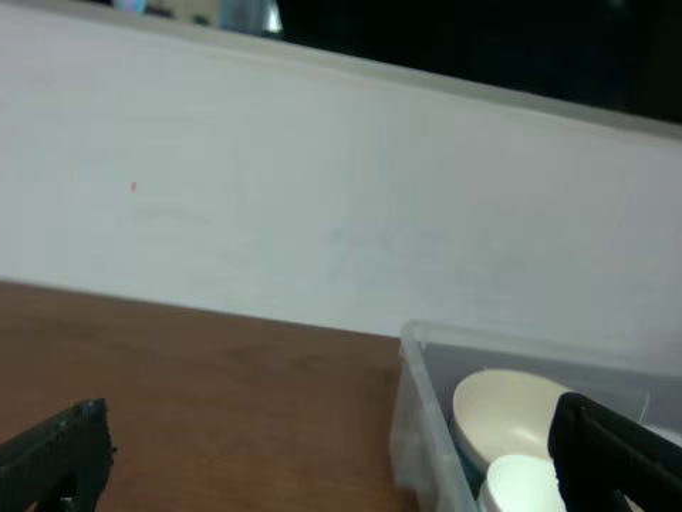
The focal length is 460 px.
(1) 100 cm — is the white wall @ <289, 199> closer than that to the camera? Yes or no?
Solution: yes
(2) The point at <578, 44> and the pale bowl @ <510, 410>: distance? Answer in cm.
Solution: 45 cm
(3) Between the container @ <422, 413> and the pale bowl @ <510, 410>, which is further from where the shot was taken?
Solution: the pale bowl
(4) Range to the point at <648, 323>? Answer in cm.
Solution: 73 cm
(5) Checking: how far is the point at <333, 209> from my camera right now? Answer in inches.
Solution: 25 in
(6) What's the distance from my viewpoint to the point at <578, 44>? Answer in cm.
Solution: 59 cm
